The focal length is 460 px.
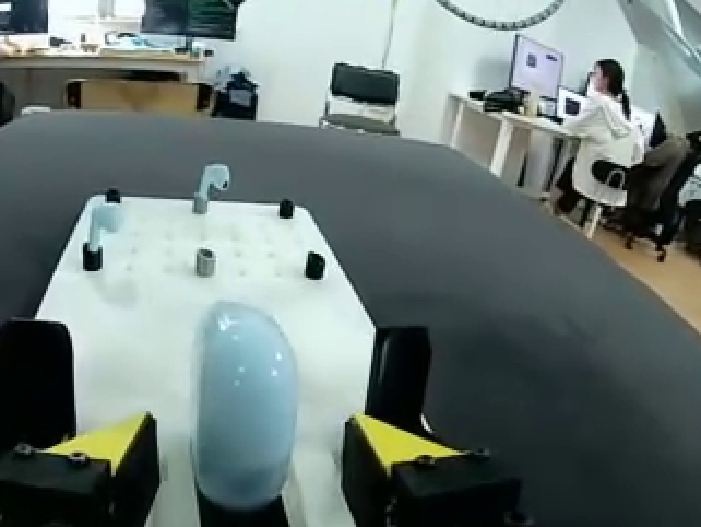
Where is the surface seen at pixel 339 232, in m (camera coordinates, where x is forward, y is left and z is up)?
(0.337, 0.008, 0.022)

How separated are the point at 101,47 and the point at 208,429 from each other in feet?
7.988

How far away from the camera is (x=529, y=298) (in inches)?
12.17

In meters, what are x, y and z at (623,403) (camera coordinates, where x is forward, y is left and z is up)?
(0.221, -0.160, -0.078)

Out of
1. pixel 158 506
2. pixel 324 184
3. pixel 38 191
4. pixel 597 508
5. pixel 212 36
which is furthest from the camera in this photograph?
pixel 212 36

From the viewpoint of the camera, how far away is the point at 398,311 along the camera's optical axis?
0.842 ft

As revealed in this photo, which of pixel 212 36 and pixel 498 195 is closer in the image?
pixel 498 195

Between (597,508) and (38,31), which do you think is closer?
(597,508)

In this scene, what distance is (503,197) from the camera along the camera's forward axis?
0.537 meters

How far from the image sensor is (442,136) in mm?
3006

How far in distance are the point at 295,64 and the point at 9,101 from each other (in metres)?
1.679

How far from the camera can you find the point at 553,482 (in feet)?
0.537

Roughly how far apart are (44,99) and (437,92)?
2.500 m

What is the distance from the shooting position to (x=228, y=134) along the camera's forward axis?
0.542 metres

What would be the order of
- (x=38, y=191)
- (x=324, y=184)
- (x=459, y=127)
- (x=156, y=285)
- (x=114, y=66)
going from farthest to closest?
(x=459, y=127), (x=114, y=66), (x=324, y=184), (x=38, y=191), (x=156, y=285)

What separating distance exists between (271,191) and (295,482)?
28.7 centimetres

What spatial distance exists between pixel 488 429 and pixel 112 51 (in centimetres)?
233.6

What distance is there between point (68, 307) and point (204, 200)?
5.28 inches

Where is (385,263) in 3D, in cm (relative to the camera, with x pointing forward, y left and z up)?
(30.8, -2.4, 0.0)

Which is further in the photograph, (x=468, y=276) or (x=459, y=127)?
(x=459, y=127)

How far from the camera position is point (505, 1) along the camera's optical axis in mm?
2645

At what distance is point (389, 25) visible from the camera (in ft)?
8.685

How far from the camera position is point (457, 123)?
2.837 metres
